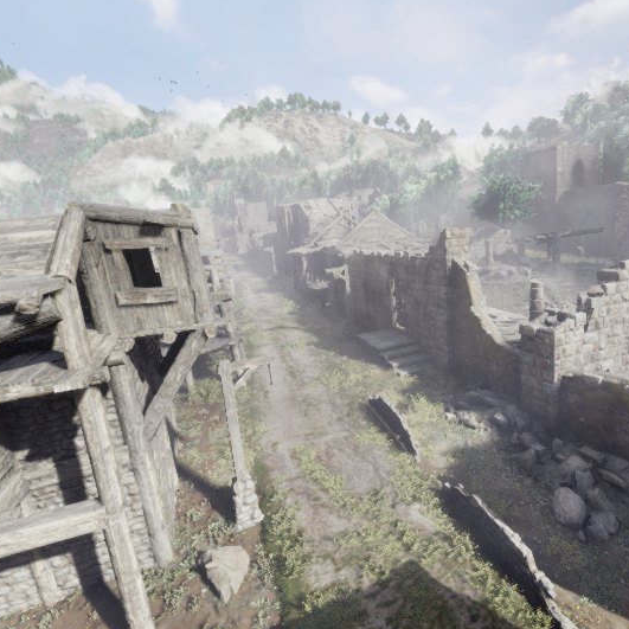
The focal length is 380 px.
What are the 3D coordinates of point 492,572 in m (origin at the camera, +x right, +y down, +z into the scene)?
(4.11, 5.95, 9.04)

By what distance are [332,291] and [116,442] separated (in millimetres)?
23503

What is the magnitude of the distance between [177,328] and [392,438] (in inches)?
349

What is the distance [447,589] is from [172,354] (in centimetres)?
933

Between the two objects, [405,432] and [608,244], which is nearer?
[405,432]

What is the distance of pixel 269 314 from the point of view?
3330cm

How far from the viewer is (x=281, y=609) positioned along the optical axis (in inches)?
354

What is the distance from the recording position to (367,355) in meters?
21.7

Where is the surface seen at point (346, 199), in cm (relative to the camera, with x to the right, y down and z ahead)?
(496, -1794, 5815)

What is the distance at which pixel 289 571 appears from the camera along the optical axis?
953 centimetres

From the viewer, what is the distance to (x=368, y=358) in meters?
21.4

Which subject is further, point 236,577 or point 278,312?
point 278,312

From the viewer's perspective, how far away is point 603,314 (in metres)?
13.6

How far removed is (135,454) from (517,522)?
10205 mm

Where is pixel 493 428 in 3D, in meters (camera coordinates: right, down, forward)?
(6.53, 4.12, 14.04)

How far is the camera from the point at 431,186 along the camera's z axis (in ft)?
152

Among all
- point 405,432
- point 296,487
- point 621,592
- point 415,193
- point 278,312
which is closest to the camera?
point 621,592

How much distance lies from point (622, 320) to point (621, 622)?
9.79 meters

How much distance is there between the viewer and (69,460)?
9.06m

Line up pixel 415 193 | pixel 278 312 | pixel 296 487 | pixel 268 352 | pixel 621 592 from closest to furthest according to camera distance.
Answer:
pixel 621 592 < pixel 296 487 < pixel 268 352 < pixel 278 312 < pixel 415 193

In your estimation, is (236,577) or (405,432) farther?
(405,432)

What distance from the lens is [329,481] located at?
39.5 feet

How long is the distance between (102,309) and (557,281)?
1213 inches
